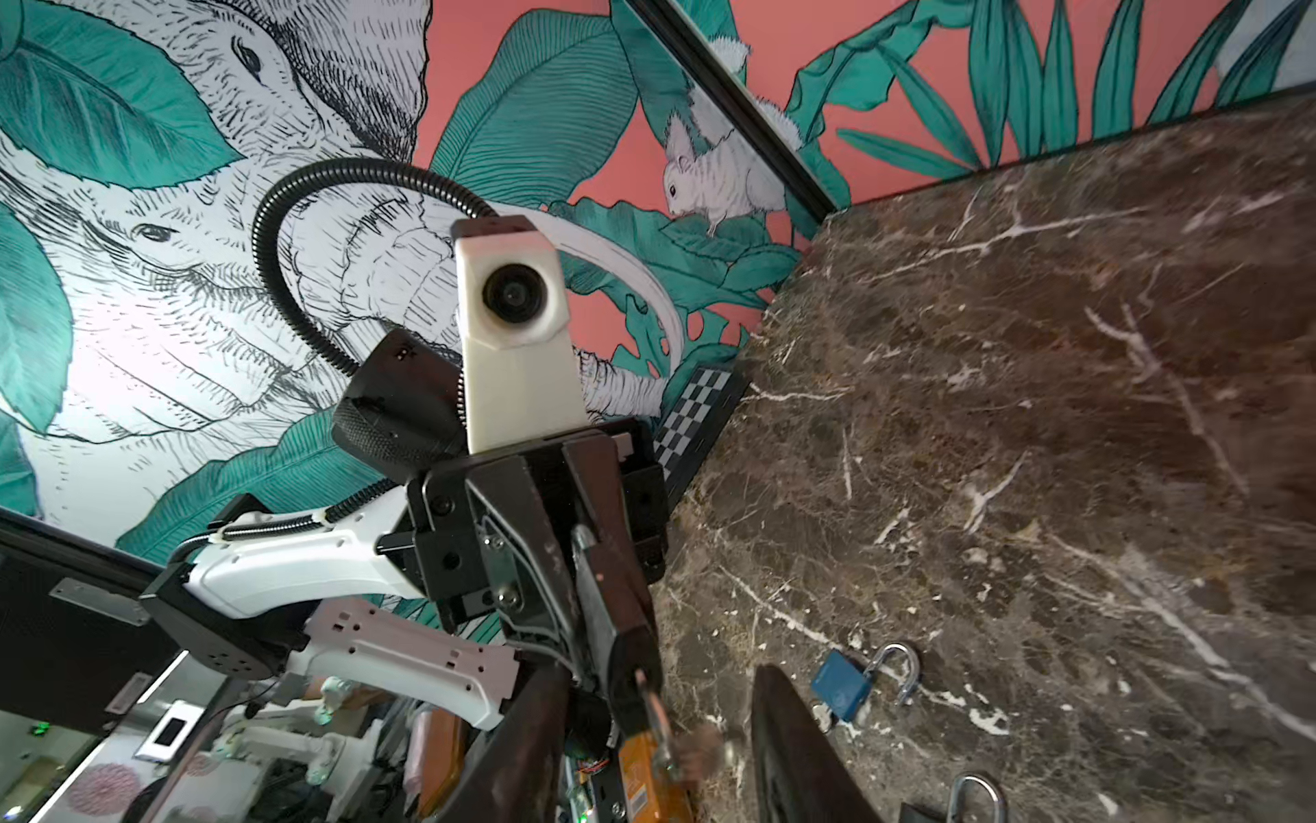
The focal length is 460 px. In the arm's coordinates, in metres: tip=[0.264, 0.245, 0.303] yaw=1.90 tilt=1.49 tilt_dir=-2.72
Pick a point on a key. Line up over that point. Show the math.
Key: pixel (652, 704)
Spot straight below the gripper: (663, 699)
Error right in the picture ≈ -0.003 m
Error up in the picture ≈ 0.001 m
Picture right, in the arm's axes = (cos(yaw), sin(yaw)) = (cos(1.90), sin(1.90)) = (-0.323, 0.946)
Picture up, in the arm's axes = (-sin(yaw), cos(yaw)) = (-0.946, -0.323)
Move = error right × picture right + error up × picture up = -0.003 × (-0.323, 0.946) + 0.001 × (-0.946, -0.323) = (0.000, -0.003) m
Target = tip + move = (0.264, 0.245) + (0.000, -0.003) = (0.264, 0.242) m
Length of the move = √(0.000² + (-0.003)²) = 0.003 m
Lined up to begin with (within 0.02 m)? 0.003 < 0.02, so yes
